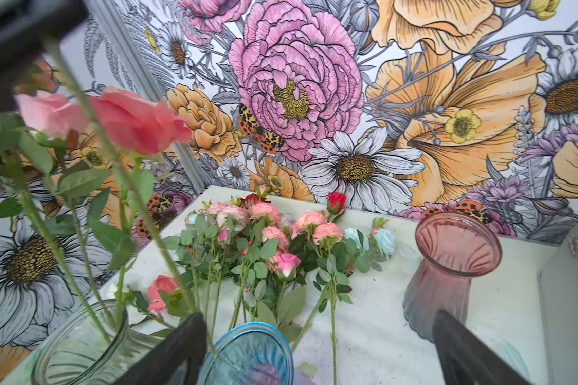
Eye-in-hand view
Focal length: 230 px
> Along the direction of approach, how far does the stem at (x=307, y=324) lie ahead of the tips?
23.2 cm
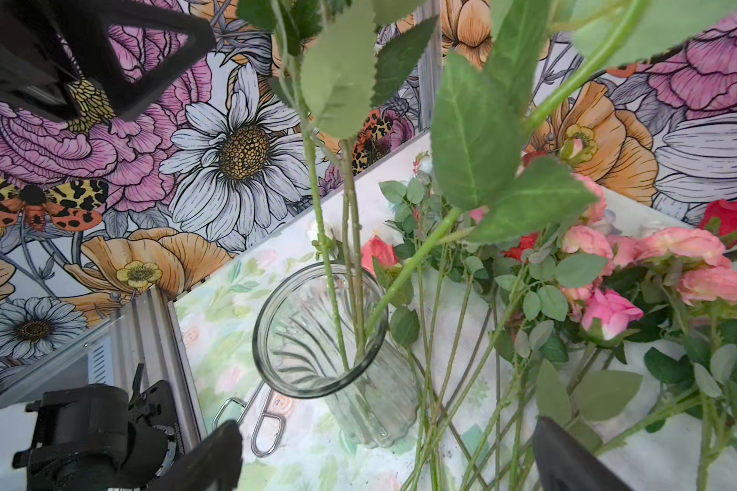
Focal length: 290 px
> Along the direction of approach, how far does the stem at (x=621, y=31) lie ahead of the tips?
3.6 cm
